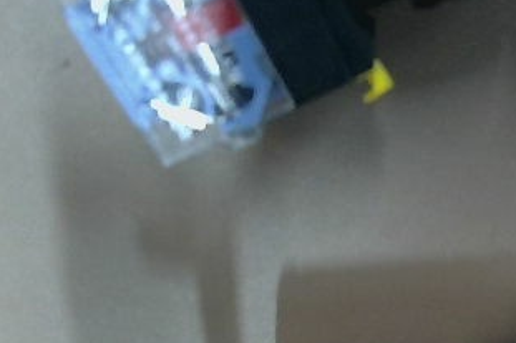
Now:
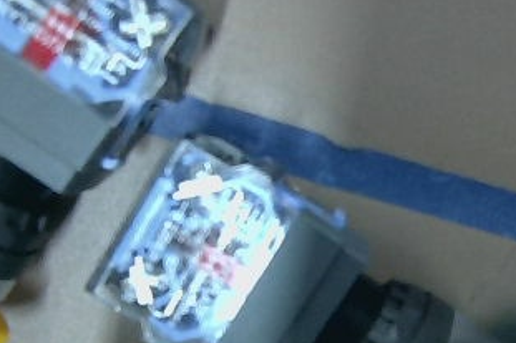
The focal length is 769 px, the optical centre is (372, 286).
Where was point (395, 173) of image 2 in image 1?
out of view
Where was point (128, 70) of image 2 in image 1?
out of view
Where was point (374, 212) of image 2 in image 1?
out of view
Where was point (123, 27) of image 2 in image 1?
out of view
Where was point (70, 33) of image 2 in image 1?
out of view
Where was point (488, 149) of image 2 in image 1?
out of view
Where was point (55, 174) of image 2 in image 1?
out of view
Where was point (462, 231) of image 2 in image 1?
out of view
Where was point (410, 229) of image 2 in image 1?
out of view
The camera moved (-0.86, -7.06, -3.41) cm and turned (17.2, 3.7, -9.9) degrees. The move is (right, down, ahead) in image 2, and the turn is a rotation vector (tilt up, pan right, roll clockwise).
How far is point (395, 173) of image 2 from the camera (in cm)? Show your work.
Same point in image 1: out of view, so can't triangulate
Depth by eye ≈ 16.4 cm
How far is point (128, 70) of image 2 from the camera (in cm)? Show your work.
Same point in image 1: out of view, so can't triangulate
Depth by eye ≈ 12.9 cm
